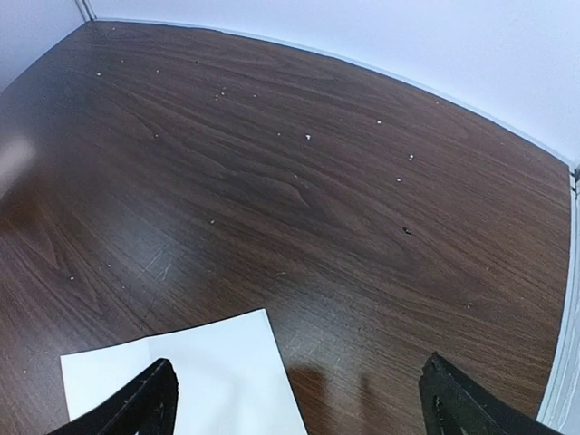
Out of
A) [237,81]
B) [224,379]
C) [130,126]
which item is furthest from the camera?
[237,81]

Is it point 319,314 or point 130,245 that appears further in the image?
point 130,245

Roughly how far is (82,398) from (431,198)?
382 millimetres

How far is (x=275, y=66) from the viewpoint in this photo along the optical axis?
0.397m

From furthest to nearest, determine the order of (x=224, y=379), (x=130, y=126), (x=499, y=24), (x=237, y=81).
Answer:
(x=237, y=81)
(x=130, y=126)
(x=499, y=24)
(x=224, y=379)

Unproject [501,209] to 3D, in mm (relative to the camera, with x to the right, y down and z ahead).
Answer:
(220, -6, 277)

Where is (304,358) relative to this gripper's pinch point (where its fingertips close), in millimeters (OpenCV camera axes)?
(6, 55, 127)

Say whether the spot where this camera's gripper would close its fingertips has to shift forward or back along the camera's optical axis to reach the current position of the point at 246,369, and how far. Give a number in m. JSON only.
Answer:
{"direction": "forward", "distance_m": 0.123}

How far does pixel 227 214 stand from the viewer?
0.282 meters

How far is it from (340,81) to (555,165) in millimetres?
319

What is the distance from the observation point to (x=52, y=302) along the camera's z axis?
23.8cm

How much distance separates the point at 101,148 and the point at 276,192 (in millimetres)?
245

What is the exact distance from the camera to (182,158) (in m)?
0.319

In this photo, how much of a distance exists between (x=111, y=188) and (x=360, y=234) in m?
0.270

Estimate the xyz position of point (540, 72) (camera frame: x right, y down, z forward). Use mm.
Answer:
(308, -178, 270)

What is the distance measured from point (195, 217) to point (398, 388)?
23.2 centimetres

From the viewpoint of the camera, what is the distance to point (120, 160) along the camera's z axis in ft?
1.059

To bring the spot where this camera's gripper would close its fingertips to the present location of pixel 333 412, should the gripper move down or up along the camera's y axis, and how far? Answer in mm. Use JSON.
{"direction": "down", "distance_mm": 93}

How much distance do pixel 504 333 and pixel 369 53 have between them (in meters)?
0.396

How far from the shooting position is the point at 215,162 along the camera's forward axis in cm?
31.3

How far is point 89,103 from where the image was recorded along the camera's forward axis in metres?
0.389

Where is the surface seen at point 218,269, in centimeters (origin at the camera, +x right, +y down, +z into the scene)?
(-6.5, 4.6, 25.6)

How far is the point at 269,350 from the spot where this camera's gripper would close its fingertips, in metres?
0.141

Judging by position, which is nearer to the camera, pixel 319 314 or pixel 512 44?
pixel 319 314

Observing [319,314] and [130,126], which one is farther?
[130,126]

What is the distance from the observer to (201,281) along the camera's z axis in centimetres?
25.1

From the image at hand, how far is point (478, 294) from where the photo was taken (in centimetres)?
23.5
